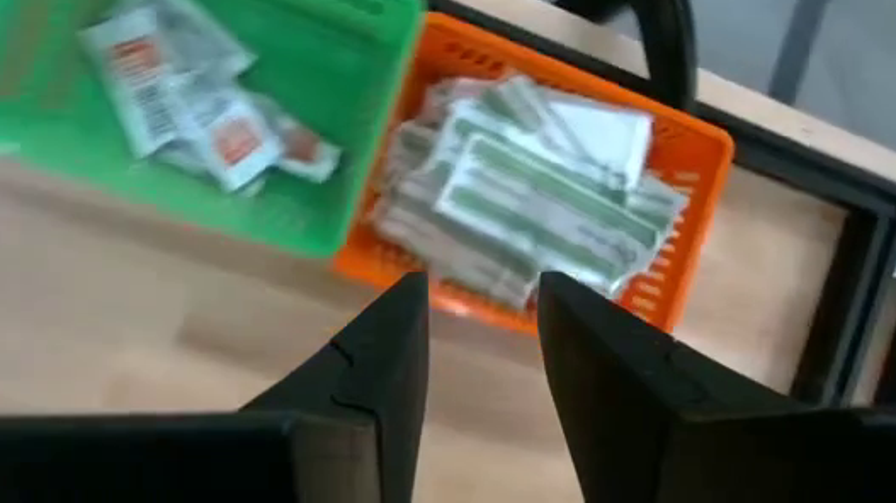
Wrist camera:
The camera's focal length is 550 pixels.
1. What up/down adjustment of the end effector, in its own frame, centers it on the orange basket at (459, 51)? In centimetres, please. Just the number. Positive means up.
3
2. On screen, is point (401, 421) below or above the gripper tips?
below
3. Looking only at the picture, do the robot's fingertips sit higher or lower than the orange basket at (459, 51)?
lower
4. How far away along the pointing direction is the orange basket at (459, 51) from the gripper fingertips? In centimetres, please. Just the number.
15
